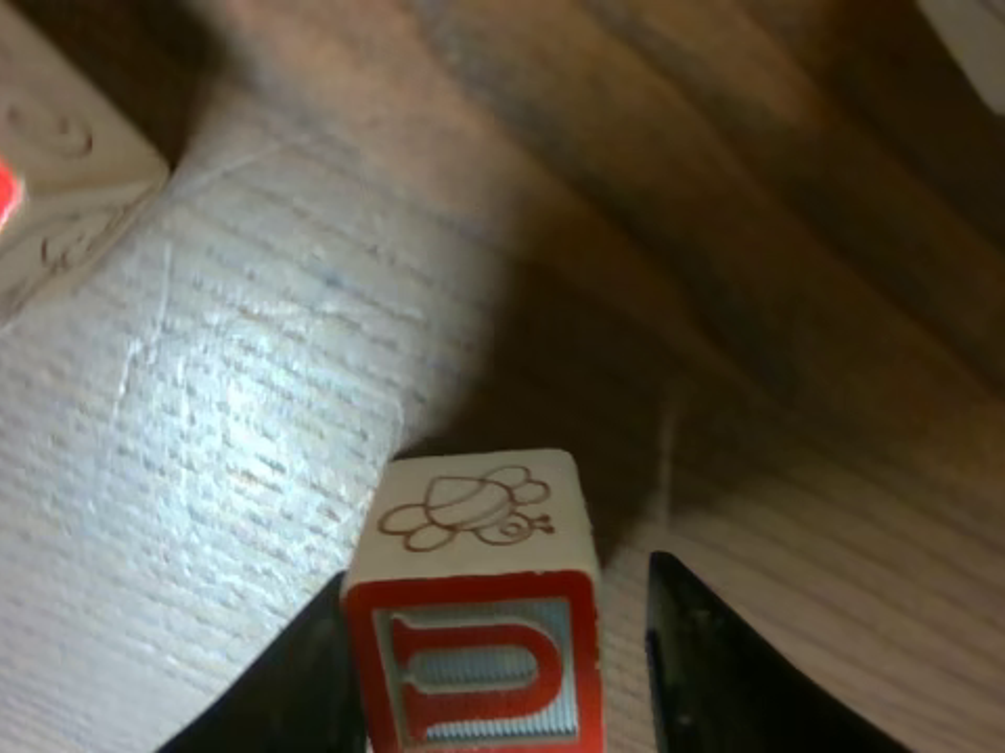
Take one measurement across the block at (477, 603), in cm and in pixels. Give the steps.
True size ~ 2.9 cm
Endpoints: (344, 608), (595, 600)
Size in pixels = sqrt((595 - 344)**2 + (608 - 600)**2) = 251 px
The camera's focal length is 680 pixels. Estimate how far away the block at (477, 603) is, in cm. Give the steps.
Depth = focal length * true size / size in pixels = 680 * 2.9 / 251 = 7.9 cm
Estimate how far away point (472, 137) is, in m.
0.090
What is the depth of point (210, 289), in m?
0.098
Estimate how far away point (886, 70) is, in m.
0.086
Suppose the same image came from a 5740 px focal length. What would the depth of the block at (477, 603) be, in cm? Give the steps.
Depth = focal length * true size / size in pixels = 5740 * 2.9 / 251 = 66.3 cm
